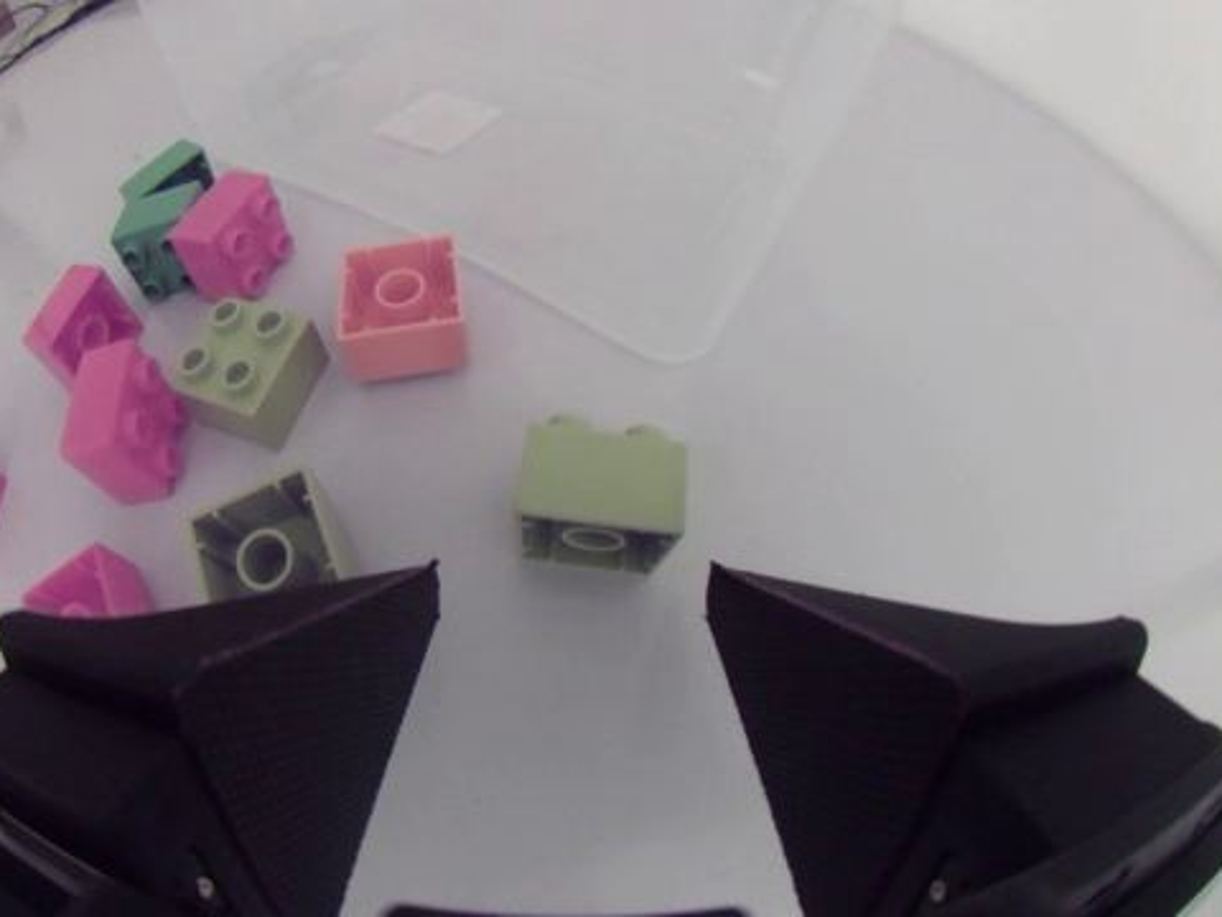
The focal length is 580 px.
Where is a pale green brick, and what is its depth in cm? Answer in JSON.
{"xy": [604, 490], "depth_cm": 10.6}
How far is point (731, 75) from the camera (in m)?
0.259
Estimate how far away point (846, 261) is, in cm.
19.1
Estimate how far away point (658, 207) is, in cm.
19.4
